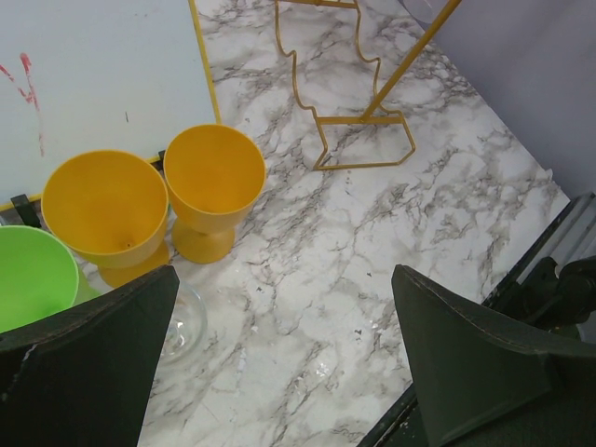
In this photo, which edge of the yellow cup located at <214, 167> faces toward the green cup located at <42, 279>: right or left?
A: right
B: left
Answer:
B
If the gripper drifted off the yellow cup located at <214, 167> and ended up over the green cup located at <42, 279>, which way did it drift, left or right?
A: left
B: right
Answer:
A
